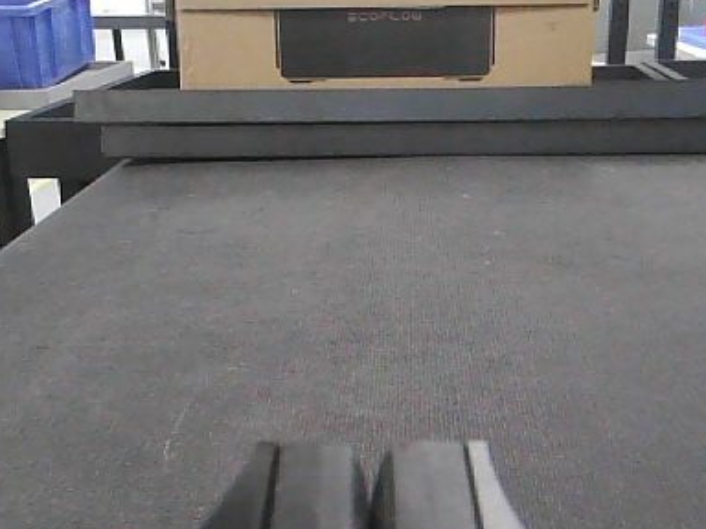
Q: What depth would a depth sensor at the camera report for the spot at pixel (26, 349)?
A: 55.6 cm
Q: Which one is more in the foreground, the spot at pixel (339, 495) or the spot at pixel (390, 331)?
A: the spot at pixel (339, 495)
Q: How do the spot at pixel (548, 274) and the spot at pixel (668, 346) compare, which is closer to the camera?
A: the spot at pixel (668, 346)
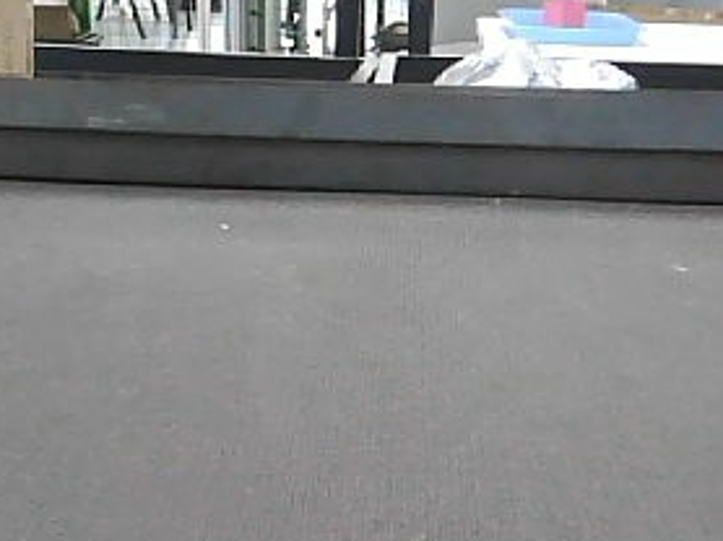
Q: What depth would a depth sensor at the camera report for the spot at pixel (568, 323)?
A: 71.1 cm
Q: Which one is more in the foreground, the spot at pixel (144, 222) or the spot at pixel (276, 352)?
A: the spot at pixel (276, 352)
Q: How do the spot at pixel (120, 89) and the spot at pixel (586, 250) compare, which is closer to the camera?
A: the spot at pixel (586, 250)
